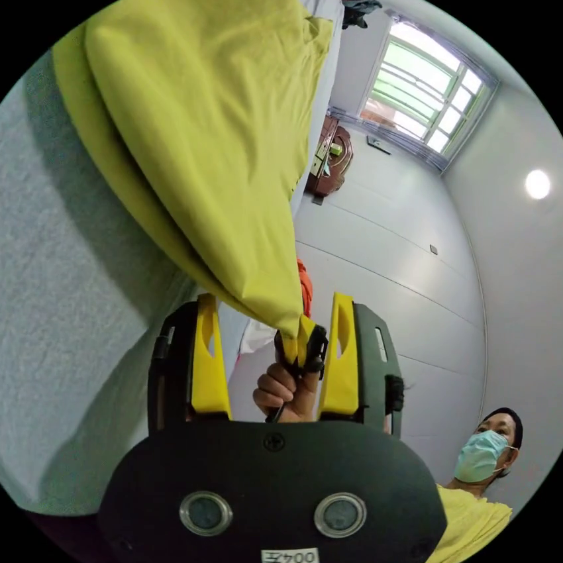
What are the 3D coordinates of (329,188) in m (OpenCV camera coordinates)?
(0.543, -1.057, 1.958)

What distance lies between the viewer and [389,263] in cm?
179.6

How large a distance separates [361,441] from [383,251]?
83.82 inches

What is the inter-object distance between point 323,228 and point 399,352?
138.8 cm

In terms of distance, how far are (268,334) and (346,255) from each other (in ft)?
3.906

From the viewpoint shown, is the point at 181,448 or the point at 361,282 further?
the point at 361,282

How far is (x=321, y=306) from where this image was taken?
150.9 cm

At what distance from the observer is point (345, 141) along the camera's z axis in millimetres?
2614

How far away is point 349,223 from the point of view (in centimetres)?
190.5

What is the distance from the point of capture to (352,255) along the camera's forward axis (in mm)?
1747

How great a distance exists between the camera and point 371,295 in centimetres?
162.0

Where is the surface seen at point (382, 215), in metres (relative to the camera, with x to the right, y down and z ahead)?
(1.240, -0.828, 2.061)

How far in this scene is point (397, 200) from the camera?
2.258 m

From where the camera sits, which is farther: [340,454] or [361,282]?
[361,282]

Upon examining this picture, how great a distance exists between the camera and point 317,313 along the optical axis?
4.859ft

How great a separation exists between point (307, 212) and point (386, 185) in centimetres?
156.3

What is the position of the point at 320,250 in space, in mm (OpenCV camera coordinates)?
(363, -287, 1706)

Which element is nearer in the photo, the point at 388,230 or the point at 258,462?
the point at 258,462

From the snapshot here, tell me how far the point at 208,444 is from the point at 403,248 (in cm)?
241.7

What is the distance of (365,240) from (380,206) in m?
0.713

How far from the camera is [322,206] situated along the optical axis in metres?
1.936
